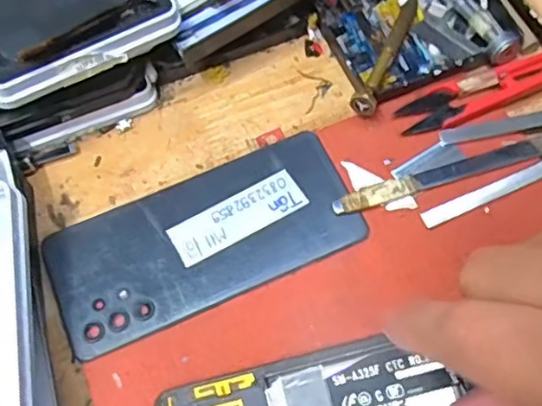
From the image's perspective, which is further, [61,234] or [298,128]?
[298,128]

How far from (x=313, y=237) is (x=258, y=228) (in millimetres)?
28

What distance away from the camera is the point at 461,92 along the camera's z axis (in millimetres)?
344

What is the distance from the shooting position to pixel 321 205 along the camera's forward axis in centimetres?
32.2

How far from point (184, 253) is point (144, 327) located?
4.1 cm

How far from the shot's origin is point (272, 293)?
0.306 meters

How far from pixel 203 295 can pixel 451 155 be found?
149 millimetres

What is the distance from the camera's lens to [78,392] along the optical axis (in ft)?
0.950

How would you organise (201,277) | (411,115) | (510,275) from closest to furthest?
(510,275) → (201,277) → (411,115)

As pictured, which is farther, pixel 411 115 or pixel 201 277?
pixel 411 115

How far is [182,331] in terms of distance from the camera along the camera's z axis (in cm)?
29.9

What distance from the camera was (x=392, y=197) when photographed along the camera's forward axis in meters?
0.320

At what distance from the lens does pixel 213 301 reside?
0.304 metres

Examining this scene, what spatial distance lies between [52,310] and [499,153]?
0.798 ft

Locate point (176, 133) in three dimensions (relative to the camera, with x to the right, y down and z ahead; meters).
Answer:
(-0.053, -0.039, 0.351)

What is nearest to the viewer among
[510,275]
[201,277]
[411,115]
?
[510,275]

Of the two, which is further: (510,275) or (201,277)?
(201,277)

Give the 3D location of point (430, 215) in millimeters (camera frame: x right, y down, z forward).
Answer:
(80, 6, 316)

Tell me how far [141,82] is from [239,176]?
7.7 cm

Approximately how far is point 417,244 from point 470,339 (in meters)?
0.141

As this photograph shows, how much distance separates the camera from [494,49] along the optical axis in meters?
0.340

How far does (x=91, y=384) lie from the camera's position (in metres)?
0.288

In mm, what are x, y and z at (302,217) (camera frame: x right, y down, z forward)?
(16, 7, 320)
